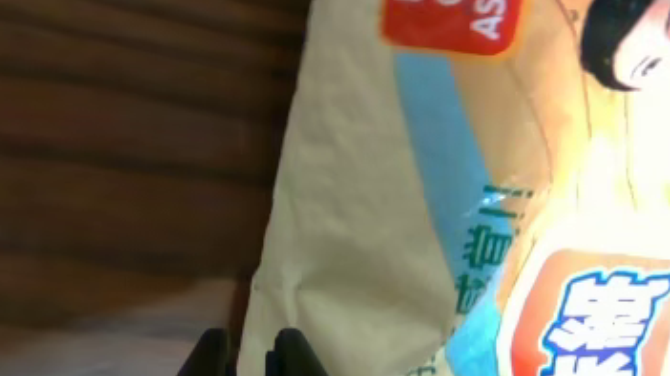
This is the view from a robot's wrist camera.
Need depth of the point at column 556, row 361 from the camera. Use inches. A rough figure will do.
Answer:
4 in
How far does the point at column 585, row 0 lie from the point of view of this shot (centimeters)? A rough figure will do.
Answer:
10 cm
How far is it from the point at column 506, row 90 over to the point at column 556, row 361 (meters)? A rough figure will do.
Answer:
0.04 m
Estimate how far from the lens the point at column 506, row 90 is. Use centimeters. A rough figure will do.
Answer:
10 cm
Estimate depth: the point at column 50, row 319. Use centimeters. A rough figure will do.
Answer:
10 cm
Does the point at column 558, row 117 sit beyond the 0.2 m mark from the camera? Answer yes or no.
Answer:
no
